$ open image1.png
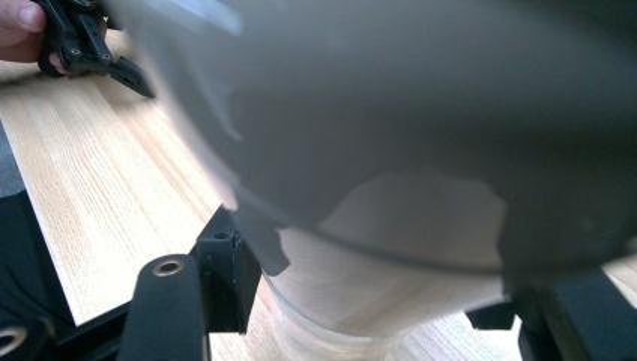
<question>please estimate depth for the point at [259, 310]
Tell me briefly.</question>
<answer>It's about 0.174 metres away.</answer>
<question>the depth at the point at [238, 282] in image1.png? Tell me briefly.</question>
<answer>I'd say 0.074 metres.</answer>
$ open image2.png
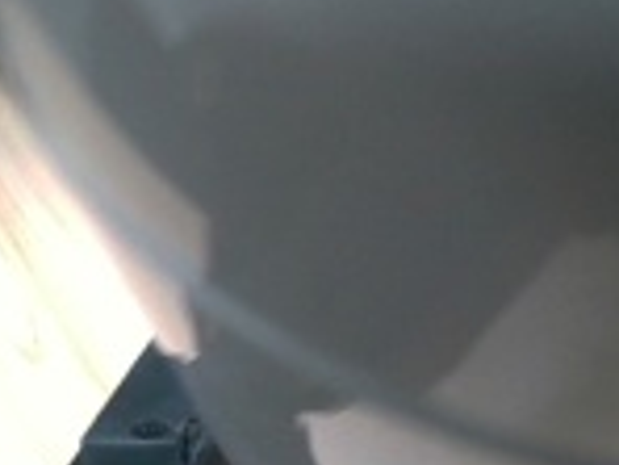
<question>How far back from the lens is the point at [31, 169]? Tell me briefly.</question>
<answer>Looks like 0.347 metres.</answer>
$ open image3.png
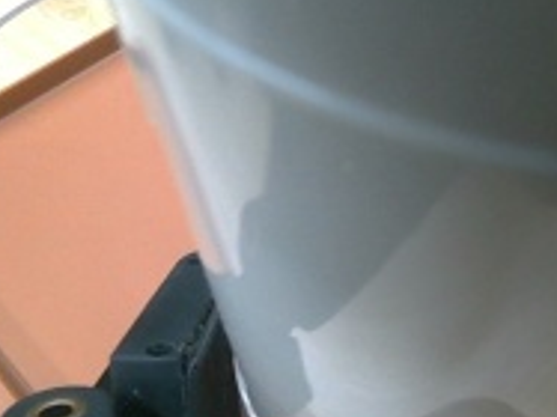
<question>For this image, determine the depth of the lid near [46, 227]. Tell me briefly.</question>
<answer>About 0.211 metres.</answer>
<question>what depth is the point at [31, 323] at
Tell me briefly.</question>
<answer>That's 0.192 metres.</answer>
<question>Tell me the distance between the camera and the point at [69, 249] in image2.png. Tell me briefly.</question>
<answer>Around 0.319 metres.</answer>
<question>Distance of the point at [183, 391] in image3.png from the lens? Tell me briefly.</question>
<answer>The depth is 0.073 metres.</answer>
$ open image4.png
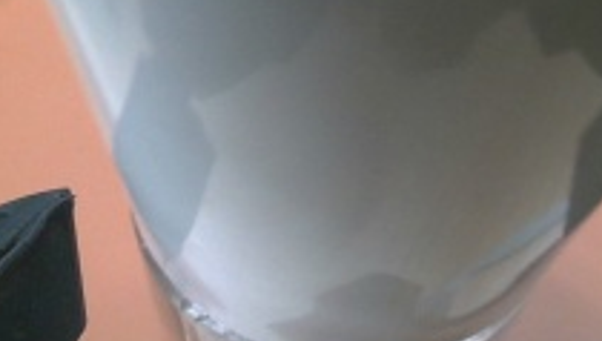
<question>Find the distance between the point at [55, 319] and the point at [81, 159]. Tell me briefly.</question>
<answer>The distance is about 0.113 metres.</answer>
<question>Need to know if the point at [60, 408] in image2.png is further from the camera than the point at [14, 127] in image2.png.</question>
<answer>No</answer>
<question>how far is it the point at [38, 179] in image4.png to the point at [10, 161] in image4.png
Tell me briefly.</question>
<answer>Around 0.011 metres, point to point.</answer>
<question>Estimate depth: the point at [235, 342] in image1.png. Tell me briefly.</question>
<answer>Looks like 0.165 metres.</answer>
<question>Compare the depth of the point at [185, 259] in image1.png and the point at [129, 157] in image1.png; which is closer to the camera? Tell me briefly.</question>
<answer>Should be the point at [185, 259] in image1.png.</answer>
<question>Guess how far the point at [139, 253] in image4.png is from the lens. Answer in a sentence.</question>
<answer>The camera is 0.170 metres from the point at [139, 253] in image4.png.</answer>
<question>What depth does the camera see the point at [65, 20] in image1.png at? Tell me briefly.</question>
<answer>Its depth is about 0.263 metres.</answer>
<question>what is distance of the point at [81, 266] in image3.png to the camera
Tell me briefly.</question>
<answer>Maybe 0.202 metres.</answer>
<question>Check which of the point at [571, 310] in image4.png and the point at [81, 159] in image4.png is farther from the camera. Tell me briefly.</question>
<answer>the point at [81, 159] in image4.png</answer>
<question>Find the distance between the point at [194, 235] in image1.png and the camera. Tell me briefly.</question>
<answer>It's about 0.207 metres away.</answer>
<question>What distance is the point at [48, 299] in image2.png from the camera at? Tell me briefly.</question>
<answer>I'd say 0.305 metres.</answer>
